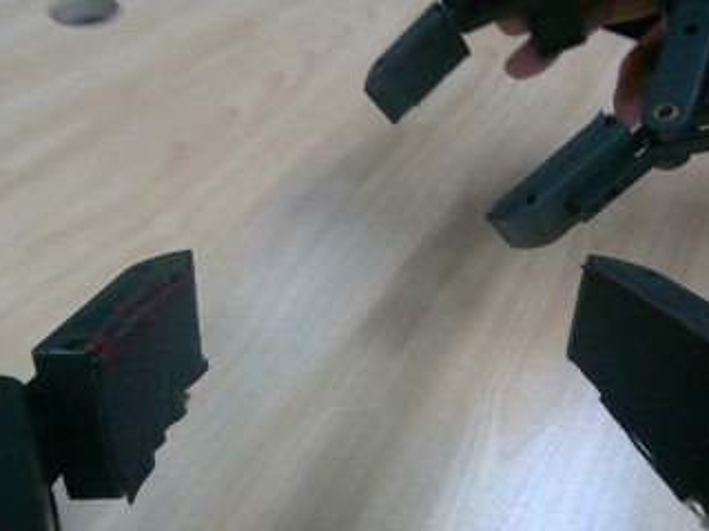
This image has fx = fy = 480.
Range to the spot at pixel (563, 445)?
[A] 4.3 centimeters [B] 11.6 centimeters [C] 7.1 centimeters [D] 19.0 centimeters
[D] 19.0 centimeters
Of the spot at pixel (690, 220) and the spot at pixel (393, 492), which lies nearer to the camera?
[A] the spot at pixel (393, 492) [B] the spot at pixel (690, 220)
[A] the spot at pixel (393, 492)
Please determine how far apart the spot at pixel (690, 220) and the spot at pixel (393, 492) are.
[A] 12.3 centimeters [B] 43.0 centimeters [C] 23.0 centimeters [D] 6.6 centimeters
[C] 23.0 centimeters
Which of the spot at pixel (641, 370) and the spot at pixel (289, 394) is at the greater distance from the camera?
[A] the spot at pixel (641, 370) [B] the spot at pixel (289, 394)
[B] the spot at pixel (289, 394)
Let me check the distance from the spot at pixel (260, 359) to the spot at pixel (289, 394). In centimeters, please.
2.0 centimeters.
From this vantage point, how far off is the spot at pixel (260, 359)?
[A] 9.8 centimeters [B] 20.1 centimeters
[B] 20.1 centimeters
